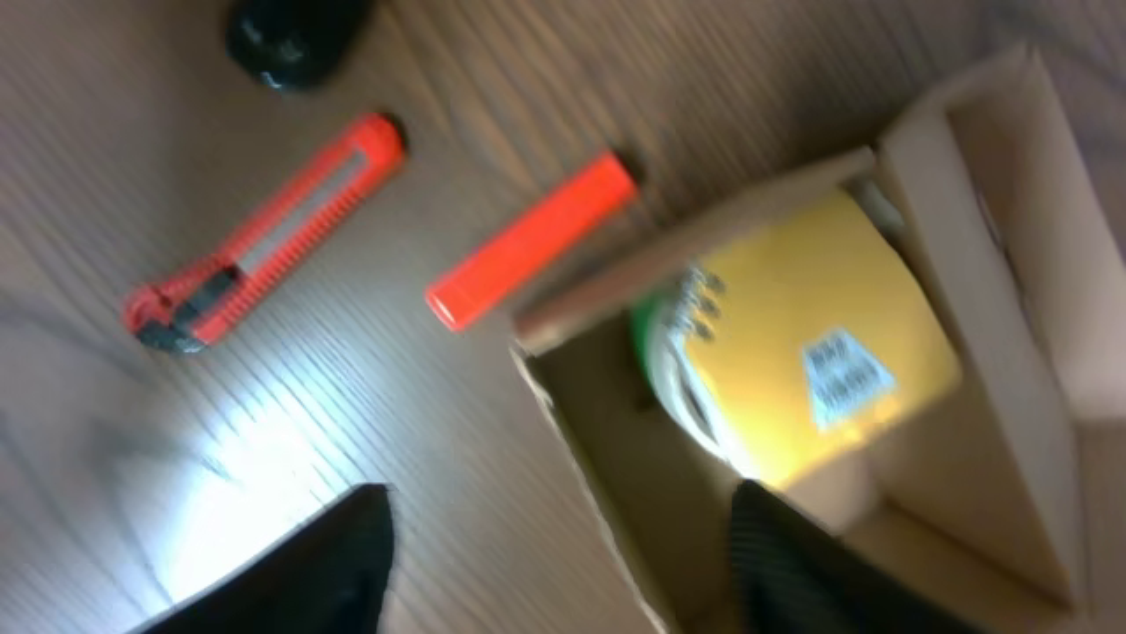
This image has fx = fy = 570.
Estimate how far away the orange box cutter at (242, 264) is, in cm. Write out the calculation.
Actual size ~ 14.6 cm
Opposite edges: (143, 341), (401, 143)
Apparent size = sqrt((401 - 143)**2 + (341 - 143)**2) = 325 px
Depth = focal length * actual size / apparent size = 570 * 14.6 / 325 = 25.6 cm
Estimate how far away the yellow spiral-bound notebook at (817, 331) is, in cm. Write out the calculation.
Actual size ~ 8.4 cm
Opposite edges: (695, 396), (914, 280)
Apparent size = sqrt((914 - 695)**2 + (396 - 280)**2) = 248 px
Depth = focal length * actual size / apparent size = 570 * 8.4 / 248 = 19.3 cm
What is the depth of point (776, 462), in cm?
18.9
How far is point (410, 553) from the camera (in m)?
0.284
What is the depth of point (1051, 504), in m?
0.226
